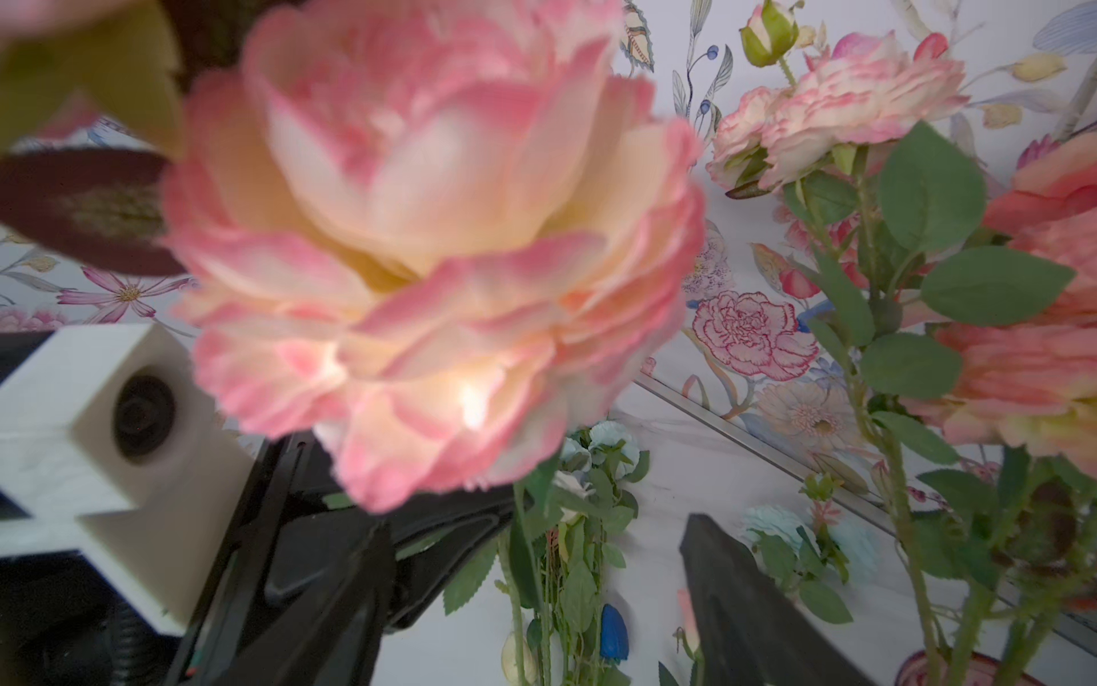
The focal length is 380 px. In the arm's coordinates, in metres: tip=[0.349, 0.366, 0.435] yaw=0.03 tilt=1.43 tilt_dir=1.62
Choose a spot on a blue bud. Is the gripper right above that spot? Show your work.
Blue bud: pixel (615, 634)
Going straight down, the gripper lands at: (538, 547)
Error right in the picture ≈ 0.023 m
Error up in the picture ≈ 0.112 m (measured parallel to the ground, though from here the point appears below the landing spot)
Picture right, in the arm's axes = (cos(yaw), sin(yaw)) = (cos(0.03), sin(0.03)) = (1.000, 0.030)
Picture up, in the arm's axes = (-sin(yaw), cos(yaw)) = (-0.030, 1.000)
Move = error right × picture right + error up × picture up = 0.023 × (1.000, 0.030) + 0.112 × (-0.030, 1.000) = (0.020, 0.113) m
Target = tip + move = (0.349, 0.366) + (0.020, 0.113) = (0.369, 0.479) m
Length of the move = √(0.020² + 0.113²) = 0.115 m
Lined up (within 0.02 m)? 0.115 ≥ 0.02, so no
